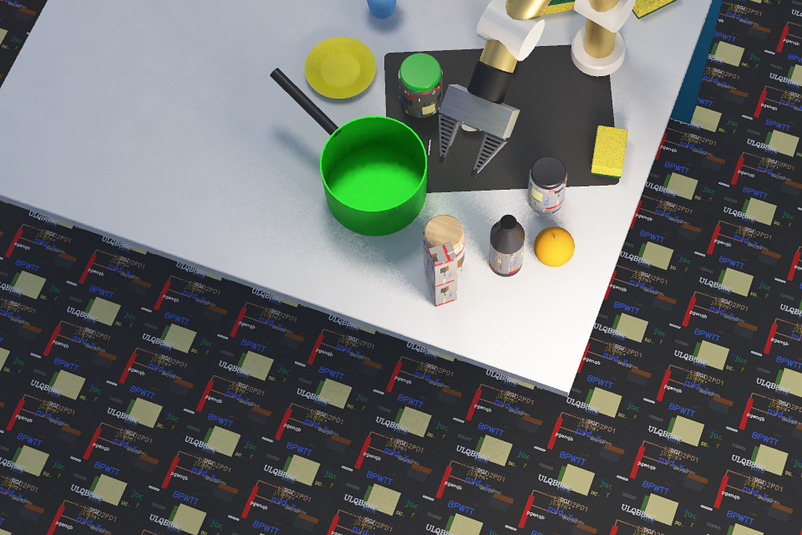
Find the distance between the jar at 420,85 and the pot at 368,169. Roughly is fine. Don't use digits.
nineteen centimetres
Estimate the distance from the camera to the plate at 340,67. Roughly is fine. Don't use digits.
three hundred forty-nine centimetres
need distance the plate at 340,67 to the box at 443,273
Roughly is fine. Don't use digits.
fifty-seven centimetres
Tell me the distance from the viewpoint to the jar at 420,85. Roughly is fine. Don't use digits.
three hundred thirty-four centimetres
Is the surface at 381,199 less than 200 centimetres away from where the picture was taken? Yes or no?
no
Give me the depth of the pot at 368,169. Roughly is fine. Don't use digits.
three hundred thirty-nine centimetres
What's the depth to the box at 443,273? Roughly is fine. Don't use digits.
three hundred fifteen centimetres
Looking at this photo, is the surface at 652,496 farther from the camera than the surface at 322,125? Yes or no?
yes
